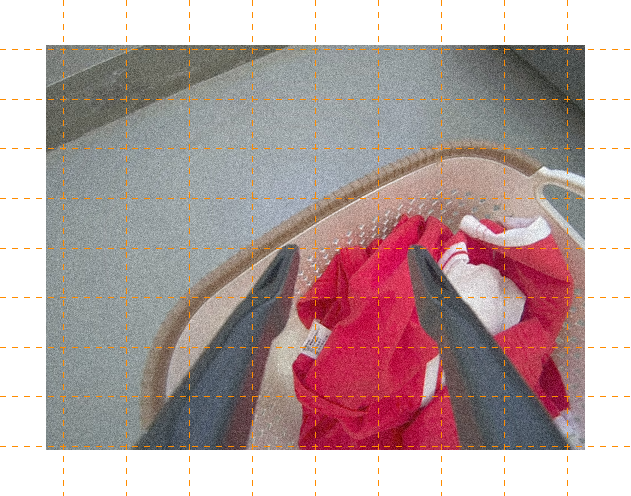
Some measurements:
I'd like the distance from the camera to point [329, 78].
0.404 m
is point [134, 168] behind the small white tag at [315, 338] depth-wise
yes
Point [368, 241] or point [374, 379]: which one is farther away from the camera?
point [368, 241]
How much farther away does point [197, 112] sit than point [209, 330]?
0.234 m
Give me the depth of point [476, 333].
0.065 m
